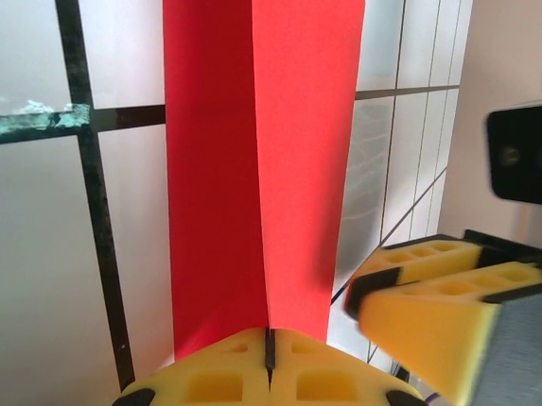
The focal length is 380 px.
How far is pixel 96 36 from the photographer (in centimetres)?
6.4

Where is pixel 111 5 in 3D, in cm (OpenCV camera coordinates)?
(-2.8, -3.5, 6.5)

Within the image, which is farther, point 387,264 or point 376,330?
point 387,264

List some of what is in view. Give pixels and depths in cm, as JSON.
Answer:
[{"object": "worktop", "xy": [29, 267], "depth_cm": 6.0}]

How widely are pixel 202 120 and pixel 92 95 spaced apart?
2.5 centimetres

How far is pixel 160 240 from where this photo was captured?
84 mm

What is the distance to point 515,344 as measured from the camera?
0.113 metres

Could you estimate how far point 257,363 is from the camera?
7.2 cm

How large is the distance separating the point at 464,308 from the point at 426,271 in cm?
4.2

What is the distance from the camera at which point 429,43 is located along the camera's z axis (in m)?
0.282

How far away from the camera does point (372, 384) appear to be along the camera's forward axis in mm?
65

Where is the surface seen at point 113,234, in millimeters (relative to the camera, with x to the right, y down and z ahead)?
(-31, 6, 73)

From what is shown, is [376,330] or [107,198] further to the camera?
[376,330]

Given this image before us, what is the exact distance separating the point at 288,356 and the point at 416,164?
27.6 centimetres

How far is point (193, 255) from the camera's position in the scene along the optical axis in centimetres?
9.0

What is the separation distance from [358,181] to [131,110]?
0.143 meters

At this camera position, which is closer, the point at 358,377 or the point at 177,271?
the point at 358,377

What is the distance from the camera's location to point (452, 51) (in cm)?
37.5
